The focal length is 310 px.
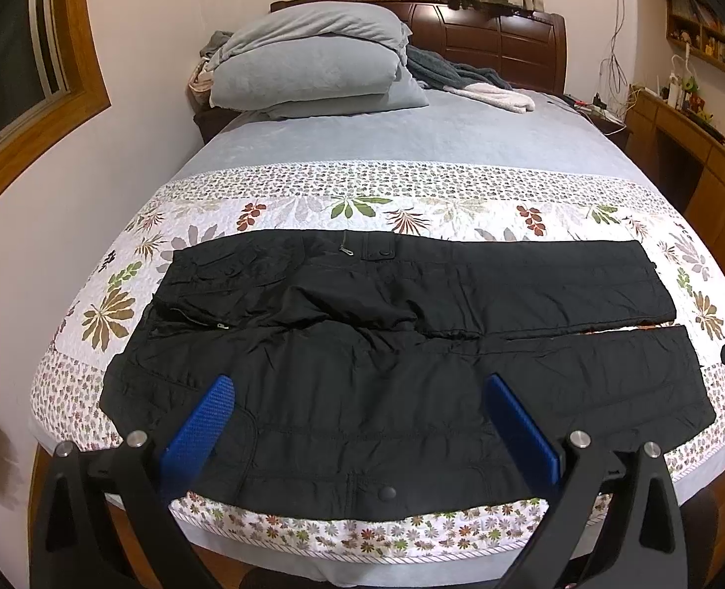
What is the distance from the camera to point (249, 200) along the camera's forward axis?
654mm

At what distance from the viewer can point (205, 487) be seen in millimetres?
251

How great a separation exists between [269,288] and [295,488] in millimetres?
275

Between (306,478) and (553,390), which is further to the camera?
(553,390)

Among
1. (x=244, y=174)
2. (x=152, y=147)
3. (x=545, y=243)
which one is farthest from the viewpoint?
(x=152, y=147)

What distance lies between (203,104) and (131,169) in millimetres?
726

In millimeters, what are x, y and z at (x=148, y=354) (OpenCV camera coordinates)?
(-292, 82, 335)

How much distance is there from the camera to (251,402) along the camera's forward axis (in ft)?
1.036

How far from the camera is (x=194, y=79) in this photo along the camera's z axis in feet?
4.372

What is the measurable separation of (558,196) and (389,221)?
454 millimetres

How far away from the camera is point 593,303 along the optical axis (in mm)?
391

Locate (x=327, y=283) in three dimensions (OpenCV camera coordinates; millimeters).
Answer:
(-47, -15, 404)

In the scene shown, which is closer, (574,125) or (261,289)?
(261,289)

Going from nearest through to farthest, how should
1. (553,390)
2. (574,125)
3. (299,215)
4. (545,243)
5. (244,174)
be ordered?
(553,390), (545,243), (299,215), (244,174), (574,125)

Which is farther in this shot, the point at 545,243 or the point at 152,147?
the point at 152,147

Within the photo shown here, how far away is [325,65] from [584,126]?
1.221 meters

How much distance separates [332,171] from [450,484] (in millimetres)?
710

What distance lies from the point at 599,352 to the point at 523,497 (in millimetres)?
234

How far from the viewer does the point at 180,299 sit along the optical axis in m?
0.424

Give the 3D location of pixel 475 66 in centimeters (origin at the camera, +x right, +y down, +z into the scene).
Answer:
(68.8, -138.1, 137.0)

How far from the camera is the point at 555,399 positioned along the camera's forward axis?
30.8 cm

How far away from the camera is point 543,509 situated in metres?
0.232

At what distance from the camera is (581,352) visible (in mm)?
342
